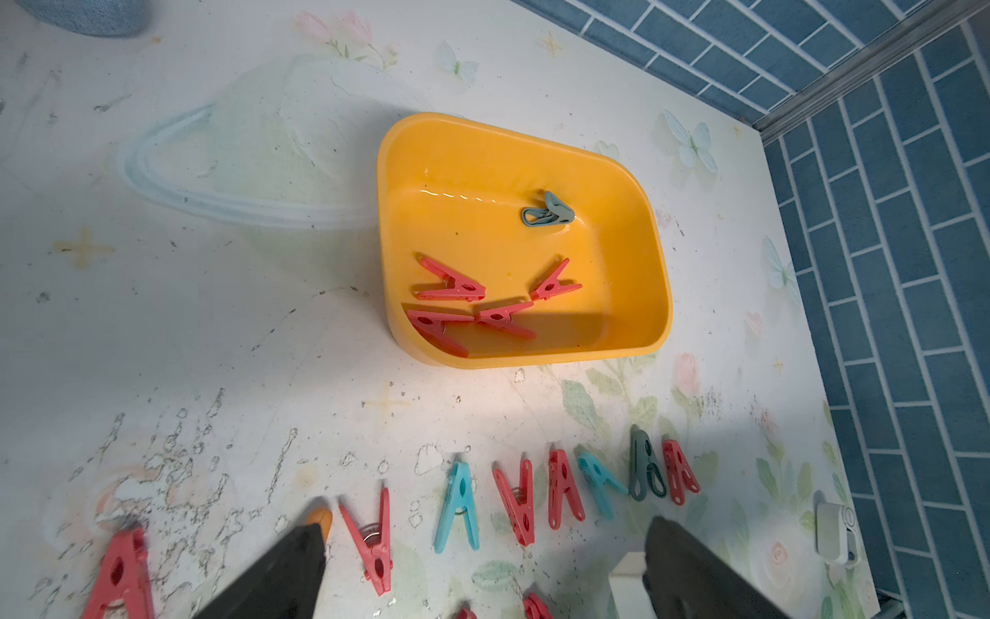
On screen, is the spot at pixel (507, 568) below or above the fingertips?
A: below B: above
A
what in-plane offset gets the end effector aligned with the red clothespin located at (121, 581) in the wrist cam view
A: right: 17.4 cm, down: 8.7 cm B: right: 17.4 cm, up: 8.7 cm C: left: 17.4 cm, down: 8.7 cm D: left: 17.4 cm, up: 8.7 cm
C
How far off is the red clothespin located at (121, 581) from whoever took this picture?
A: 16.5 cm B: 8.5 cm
A
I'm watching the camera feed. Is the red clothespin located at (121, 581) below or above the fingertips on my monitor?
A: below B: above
A
